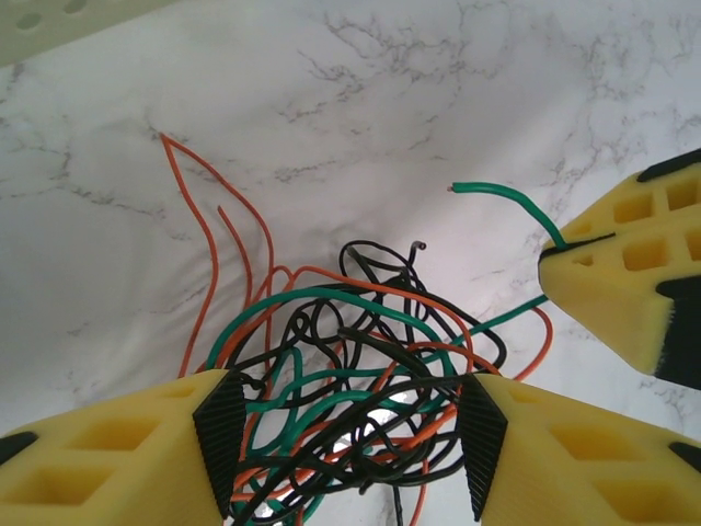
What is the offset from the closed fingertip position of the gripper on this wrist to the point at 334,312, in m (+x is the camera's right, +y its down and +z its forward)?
(-0.007, -0.007, 0.094)

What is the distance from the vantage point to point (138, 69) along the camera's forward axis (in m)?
0.16

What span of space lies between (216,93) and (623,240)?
0.16 meters

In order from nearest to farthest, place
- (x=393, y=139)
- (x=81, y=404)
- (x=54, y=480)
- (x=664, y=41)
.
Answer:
(x=54, y=480) → (x=81, y=404) → (x=393, y=139) → (x=664, y=41)

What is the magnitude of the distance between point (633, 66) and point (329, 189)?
289 mm

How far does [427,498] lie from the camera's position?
199mm

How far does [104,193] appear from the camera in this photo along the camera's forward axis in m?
0.15

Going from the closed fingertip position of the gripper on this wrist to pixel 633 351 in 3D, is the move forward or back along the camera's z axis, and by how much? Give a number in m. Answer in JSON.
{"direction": "forward", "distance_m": 0.018}

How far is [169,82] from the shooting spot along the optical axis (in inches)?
6.64

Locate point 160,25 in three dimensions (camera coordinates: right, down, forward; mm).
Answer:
(-76, -95, 170)

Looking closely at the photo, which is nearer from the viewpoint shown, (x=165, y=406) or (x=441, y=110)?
(x=165, y=406)

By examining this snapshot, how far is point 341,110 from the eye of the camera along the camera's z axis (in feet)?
0.67

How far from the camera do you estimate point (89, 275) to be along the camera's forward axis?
0.15 metres

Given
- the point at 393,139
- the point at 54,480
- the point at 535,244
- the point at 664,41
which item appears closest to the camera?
the point at 54,480

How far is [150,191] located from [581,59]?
297 millimetres

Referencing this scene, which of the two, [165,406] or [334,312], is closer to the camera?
[165,406]

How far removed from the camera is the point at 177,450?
63 mm

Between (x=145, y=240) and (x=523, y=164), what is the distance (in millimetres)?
212

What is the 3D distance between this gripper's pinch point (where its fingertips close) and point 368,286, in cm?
8.4

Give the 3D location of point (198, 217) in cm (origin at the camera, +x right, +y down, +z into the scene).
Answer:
(-5.9, -1.8, 16.8)

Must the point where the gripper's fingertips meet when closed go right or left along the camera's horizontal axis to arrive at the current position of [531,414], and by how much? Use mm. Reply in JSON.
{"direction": "right", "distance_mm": 30}

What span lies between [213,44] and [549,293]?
16.3 cm

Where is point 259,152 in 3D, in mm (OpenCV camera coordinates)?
(-38, -47, 182)

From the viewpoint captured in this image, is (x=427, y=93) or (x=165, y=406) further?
(x=427, y=93)

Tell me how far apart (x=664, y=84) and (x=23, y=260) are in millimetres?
443

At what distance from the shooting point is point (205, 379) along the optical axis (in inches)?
3.32

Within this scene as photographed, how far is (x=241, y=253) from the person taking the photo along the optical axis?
0.570 ft
